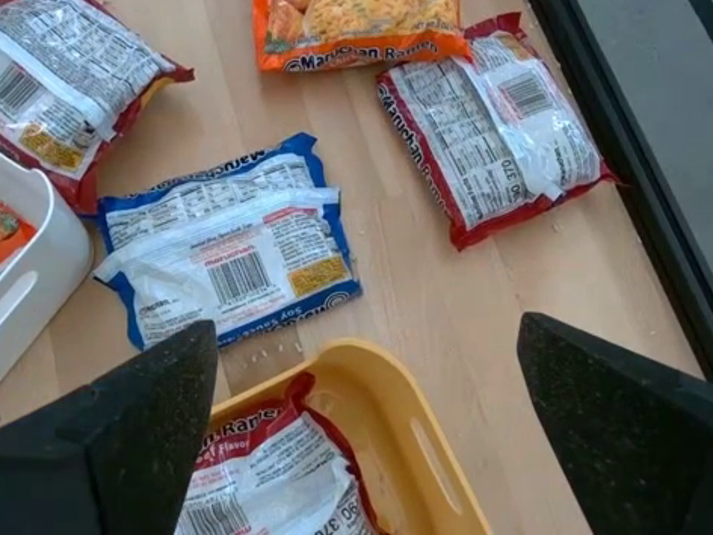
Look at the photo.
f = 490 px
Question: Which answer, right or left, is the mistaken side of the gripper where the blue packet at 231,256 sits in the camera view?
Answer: right

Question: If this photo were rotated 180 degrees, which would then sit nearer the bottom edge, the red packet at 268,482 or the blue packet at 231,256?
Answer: the blue packet

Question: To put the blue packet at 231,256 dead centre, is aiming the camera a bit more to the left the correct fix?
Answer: yes

